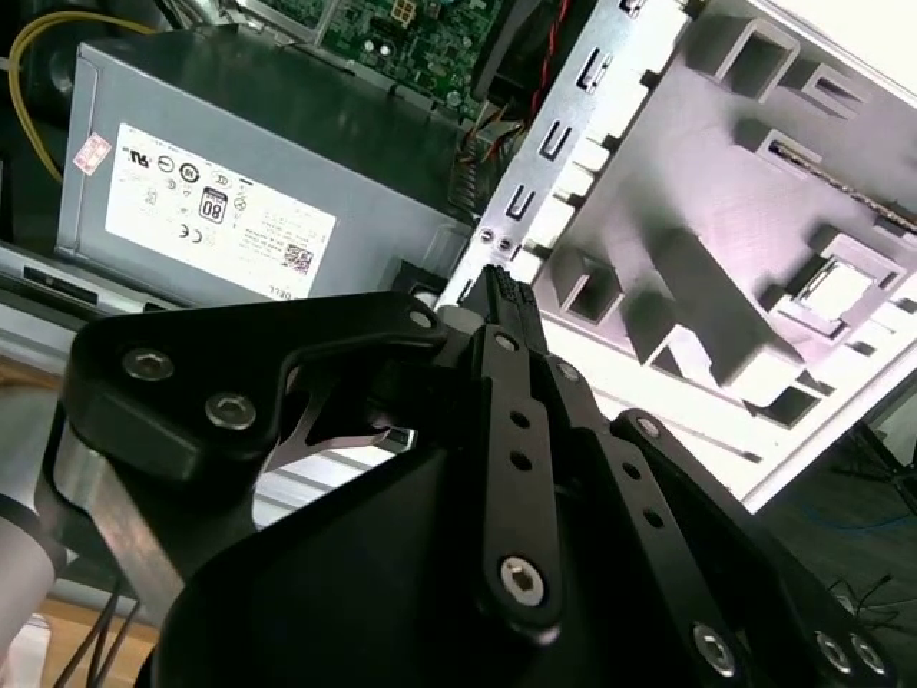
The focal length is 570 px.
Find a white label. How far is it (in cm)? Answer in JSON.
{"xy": [182, 207], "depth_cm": 20.4}
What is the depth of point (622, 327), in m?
0.401
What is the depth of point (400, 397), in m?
0.113
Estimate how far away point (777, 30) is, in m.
0.270
